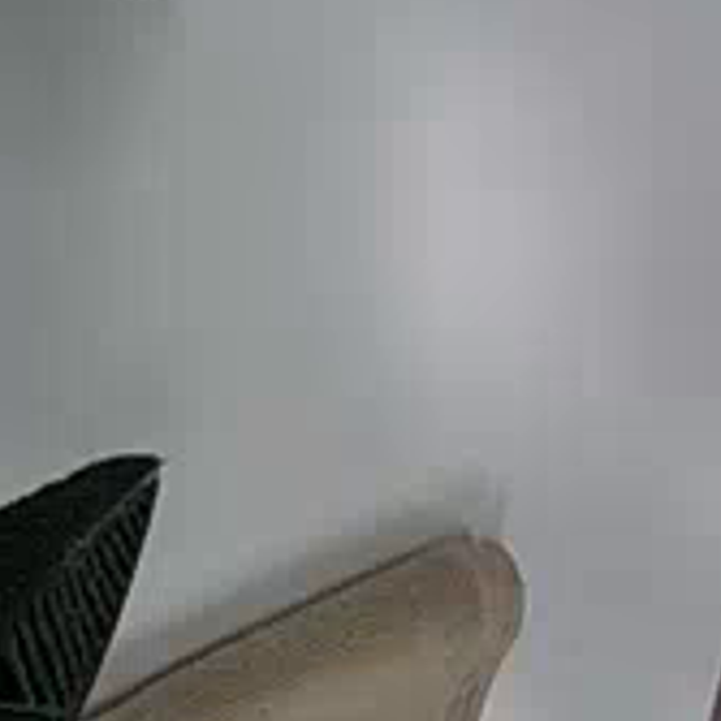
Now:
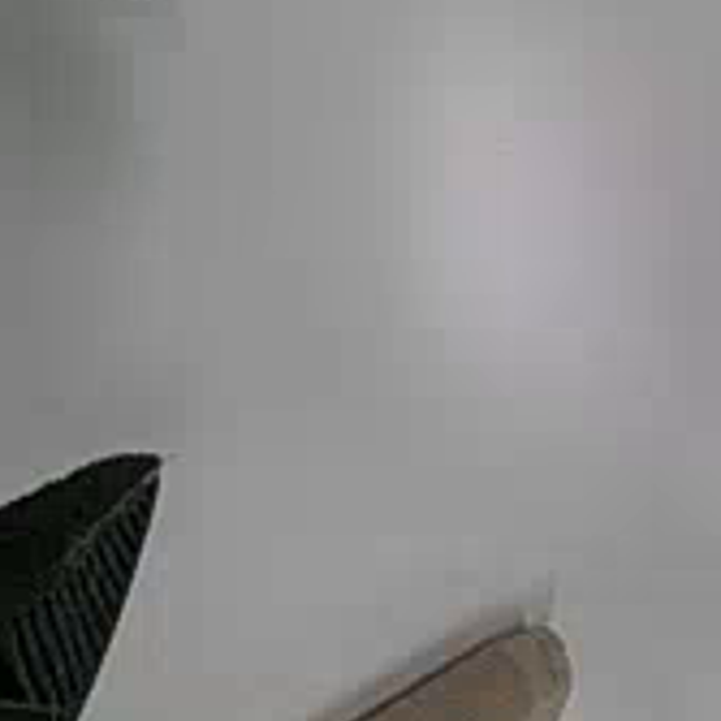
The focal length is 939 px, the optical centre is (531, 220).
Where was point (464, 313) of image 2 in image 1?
[373, 348]
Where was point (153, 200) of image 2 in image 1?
[39, 243]
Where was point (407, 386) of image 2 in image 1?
[316, 422]
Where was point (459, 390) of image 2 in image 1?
[371, 425]
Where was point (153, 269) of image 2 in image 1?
[40, 311]
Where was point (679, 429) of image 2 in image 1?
[606, 459]
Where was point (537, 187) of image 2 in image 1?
[448, 224]
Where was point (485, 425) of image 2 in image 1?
[400, 458]
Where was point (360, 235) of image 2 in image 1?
[261, 274]
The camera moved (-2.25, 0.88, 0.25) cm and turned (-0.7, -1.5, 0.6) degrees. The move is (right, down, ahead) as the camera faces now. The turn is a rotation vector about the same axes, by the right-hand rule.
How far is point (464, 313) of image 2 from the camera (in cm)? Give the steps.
Match in image 1: (373, 348)
Lens distortion: small
Corrected for the turn = (373, 348) rotated by (0.7, 1.5, -0.6) degrees = (400, 337)
Shift in x = 400 − 464 = -64 px
Pixels from centre = 400 − 531 = -131 px
Depth = (focal length × move right − pixels from centre × move ahead) ÷ shift = (939 × (-2.25) − (-131) × 0.25) ÷ (-64) = (-2112.75 − (-32.75)) ÷ (-64) = -2080 ÷ (-64) = 32.5 cm
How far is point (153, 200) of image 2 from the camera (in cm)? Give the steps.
Match in image 1: (39, 243)
Lens distortion: small
Corrected for the turn = (39, 243) rotated by (0.7, 1.5, -0.6) degrees = (70, 236)
Shift in x = 70 − 153 = -83 px
Pixels from centre = 70 − 531 = -461 px
Depth = (focal length × move right − pixels from centre × move ahead) ÷ shift = (939 × (-2.25) − (-461) × 0.25) ÷ (-83) = (-2112.75 − (-115.25)) ÷ (-83) = -1997.5 ÷ (-83) = 24.1 cm
